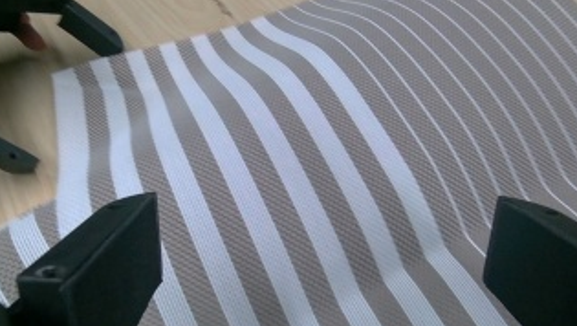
Compared with the surface at (416, 293), the surface at (48, 94) is farther from the lens by 9.5cm.
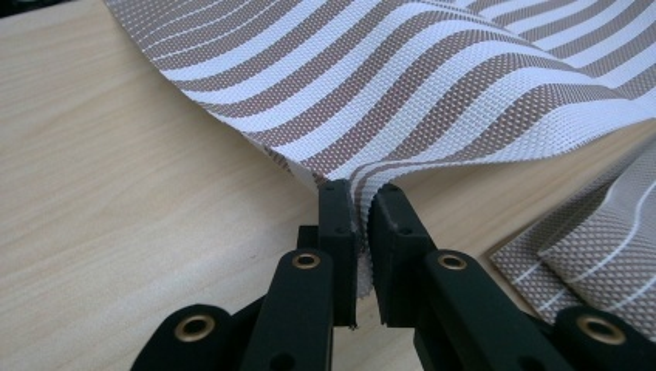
Compared with the surface at (48, 218), the surface at (226, 27) is farther from the lens by 6.4cm.
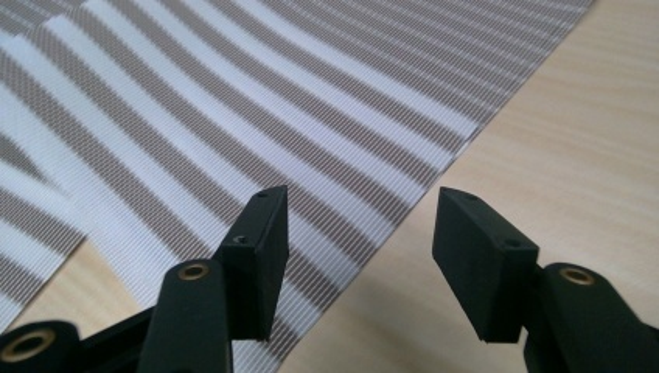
Compared with the surface at (453, 269), the surface at (275, 137) is farther from the lens by 8.3cm.
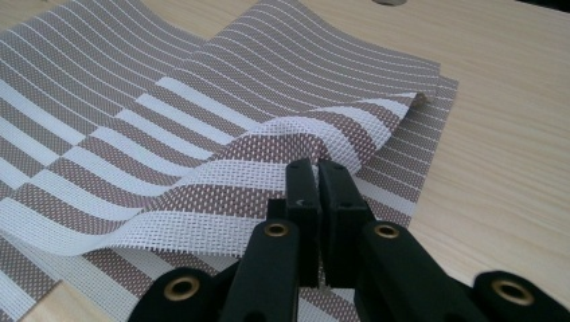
Compared with the surface at (557, 134), the surface at (235, 24) is farther from the lens by 8.6cm.
